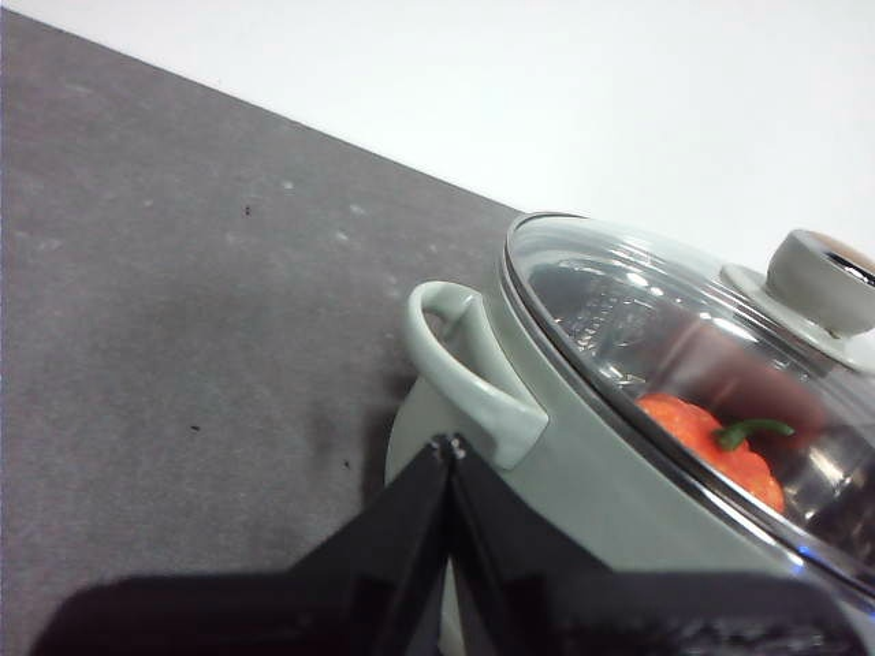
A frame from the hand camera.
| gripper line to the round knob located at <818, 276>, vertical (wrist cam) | Up: 1.0 centimeters |
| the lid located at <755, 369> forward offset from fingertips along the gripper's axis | 19.1 centimeters |
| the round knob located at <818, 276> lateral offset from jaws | Right: 13.5 centimeters |
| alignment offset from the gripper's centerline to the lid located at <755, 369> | Right: 16.5 centimeters and down: 6.6 centimeters |
